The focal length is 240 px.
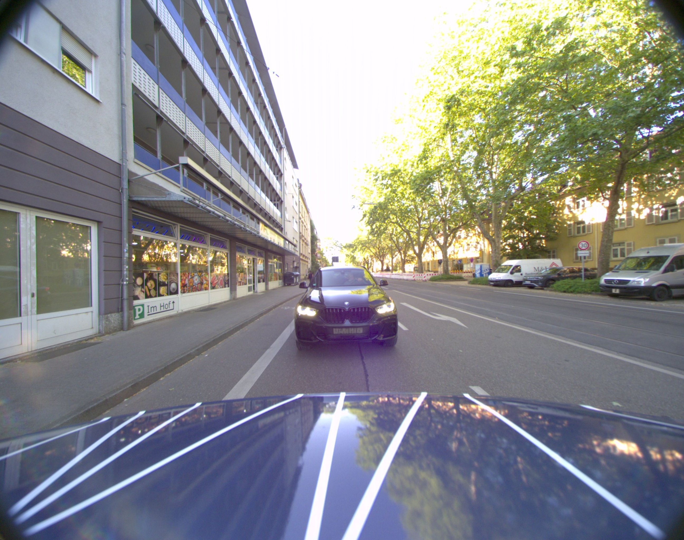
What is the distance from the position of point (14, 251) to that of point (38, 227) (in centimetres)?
57

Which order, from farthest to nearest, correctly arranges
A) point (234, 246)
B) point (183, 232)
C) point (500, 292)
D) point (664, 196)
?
point (664, 196) > point (500, 292) > point (234, 246) > point (183, 232)

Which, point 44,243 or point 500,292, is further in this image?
point 500,292

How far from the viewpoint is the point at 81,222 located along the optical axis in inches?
188

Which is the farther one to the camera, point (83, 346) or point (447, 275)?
point (447, 275)

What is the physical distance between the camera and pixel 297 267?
1404 inches

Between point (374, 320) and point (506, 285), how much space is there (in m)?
20.7

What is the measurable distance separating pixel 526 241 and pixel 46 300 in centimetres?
3812

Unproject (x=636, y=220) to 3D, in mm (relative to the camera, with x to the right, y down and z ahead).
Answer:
(26953, -4832, 22073)

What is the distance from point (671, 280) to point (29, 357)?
835 inches

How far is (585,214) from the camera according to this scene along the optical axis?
87.1 ft

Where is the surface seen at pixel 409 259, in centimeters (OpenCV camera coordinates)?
(2112, -428, 7629)

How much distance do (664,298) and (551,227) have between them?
20.6 meters

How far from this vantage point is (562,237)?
1151 inches

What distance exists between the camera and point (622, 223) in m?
23.4

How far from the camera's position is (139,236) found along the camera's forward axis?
20.9 ft

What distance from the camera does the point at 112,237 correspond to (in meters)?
5.44

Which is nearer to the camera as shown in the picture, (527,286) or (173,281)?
(173,281)

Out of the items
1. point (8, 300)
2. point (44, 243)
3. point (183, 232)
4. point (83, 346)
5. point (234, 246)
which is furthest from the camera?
point (234, 246)

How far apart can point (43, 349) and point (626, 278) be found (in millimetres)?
20111

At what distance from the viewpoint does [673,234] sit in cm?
1967

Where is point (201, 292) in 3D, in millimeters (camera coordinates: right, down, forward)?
(-5468, 764, 9278)

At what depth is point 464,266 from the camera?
44.3 meters
